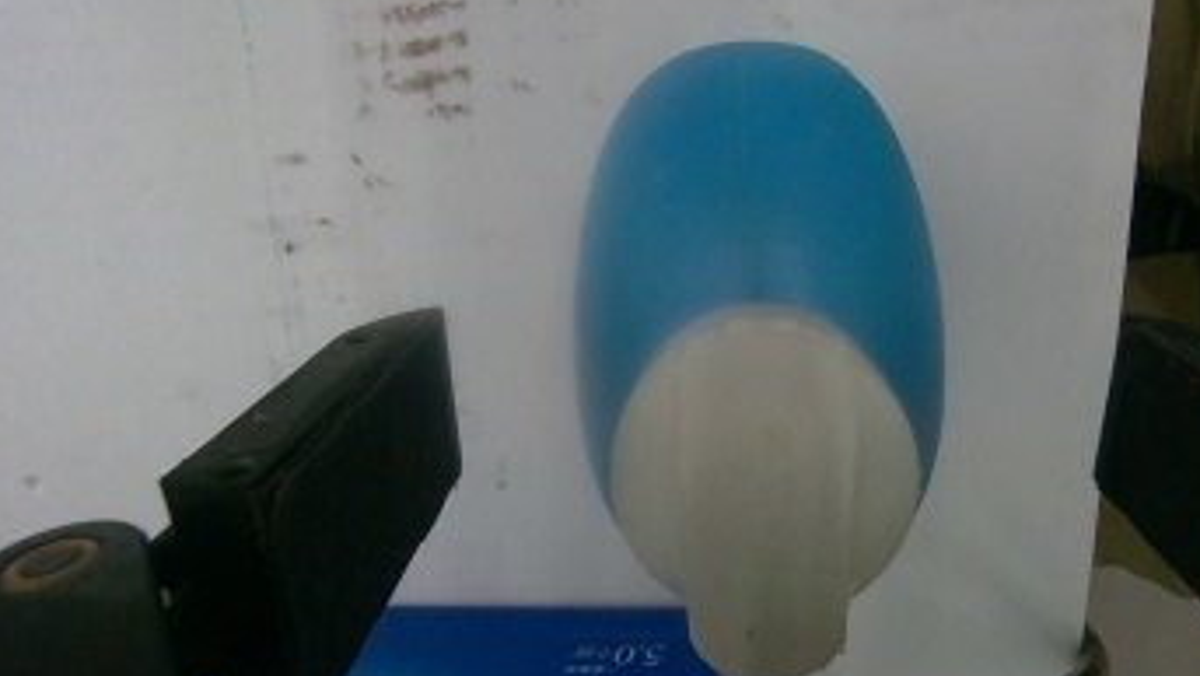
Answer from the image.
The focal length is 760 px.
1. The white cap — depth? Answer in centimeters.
7 cm.
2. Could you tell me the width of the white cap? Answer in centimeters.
3 cm.
